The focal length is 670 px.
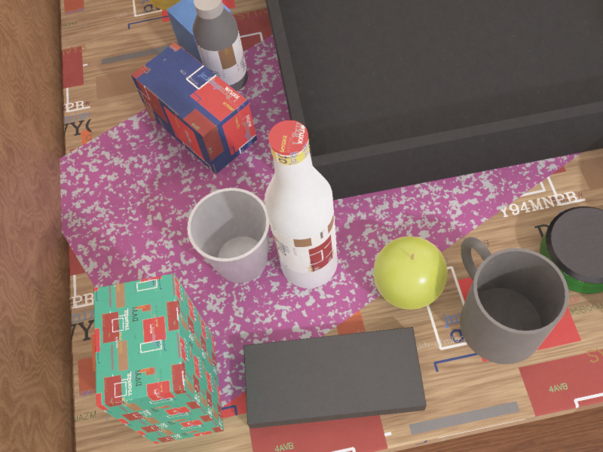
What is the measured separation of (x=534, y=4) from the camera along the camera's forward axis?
85.1 centimetres

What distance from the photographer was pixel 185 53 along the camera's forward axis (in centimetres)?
76.3

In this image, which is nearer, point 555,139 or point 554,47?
point 555,139

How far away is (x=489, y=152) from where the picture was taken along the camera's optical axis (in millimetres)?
716

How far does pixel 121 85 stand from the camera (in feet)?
2.782

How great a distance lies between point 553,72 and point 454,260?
0.907 feet

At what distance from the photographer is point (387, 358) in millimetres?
637

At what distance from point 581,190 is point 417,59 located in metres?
0.252

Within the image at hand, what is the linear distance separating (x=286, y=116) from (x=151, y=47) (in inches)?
8.43

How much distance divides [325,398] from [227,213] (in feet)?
0.693

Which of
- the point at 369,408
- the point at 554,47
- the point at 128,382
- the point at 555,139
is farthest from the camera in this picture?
the point at 554,47

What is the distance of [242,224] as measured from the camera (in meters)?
0.713

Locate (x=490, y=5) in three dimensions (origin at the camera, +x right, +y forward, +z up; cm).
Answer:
(24.0, 85.7, 28.0)

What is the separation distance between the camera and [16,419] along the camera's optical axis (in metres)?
0.551

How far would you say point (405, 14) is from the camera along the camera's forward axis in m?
0.861

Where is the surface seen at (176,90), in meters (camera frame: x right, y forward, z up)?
(-0.137, 0.739, 0.148)

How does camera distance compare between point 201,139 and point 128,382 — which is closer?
point 128,382
